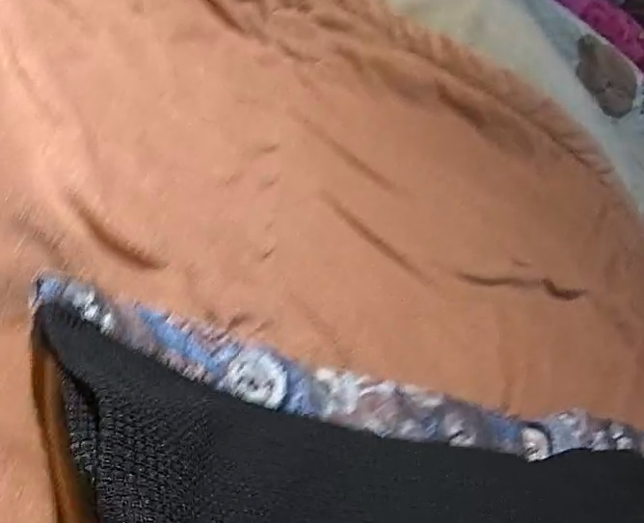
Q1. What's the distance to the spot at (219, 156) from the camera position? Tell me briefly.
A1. Roughly 32.7 centimetres from the viewpoint.

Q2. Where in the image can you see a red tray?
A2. I can't tell, because I don't see any red tray.

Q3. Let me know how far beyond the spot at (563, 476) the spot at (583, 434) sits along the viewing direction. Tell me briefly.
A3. About 4.2 centimetres further away.

